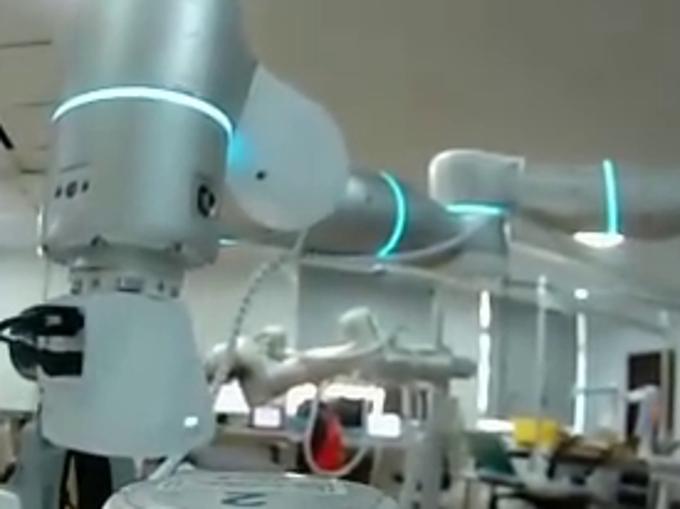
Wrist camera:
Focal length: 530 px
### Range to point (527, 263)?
Depth: 489 centimetres.

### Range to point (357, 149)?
Depth: 344 centimetres.

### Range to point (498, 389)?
Depth: 503 centimetres.

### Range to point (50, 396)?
Depth: 21 centimetres.

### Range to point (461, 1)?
Depth: 205 centimetres.

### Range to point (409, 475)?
Depth: 208 centimetres.

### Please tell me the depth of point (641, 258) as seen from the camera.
Roughly 451 centimetres from the viewpoint.

